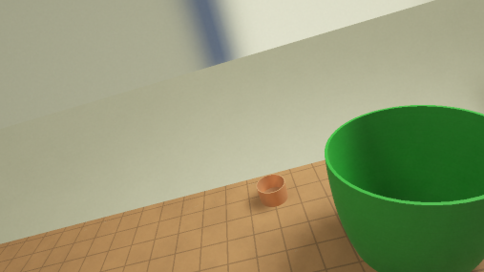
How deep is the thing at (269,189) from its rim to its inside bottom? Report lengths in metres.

approx. 0.034 m

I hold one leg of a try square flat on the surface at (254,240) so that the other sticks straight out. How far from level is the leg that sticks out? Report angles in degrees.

approx. 90°

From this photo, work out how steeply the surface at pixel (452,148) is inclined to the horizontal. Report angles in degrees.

approx. 86°

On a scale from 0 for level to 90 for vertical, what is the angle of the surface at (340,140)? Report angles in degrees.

approx. 89°

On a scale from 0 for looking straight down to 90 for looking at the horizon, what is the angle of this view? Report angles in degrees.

approx. 62°

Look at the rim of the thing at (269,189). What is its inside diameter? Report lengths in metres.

approx. 0.057 m

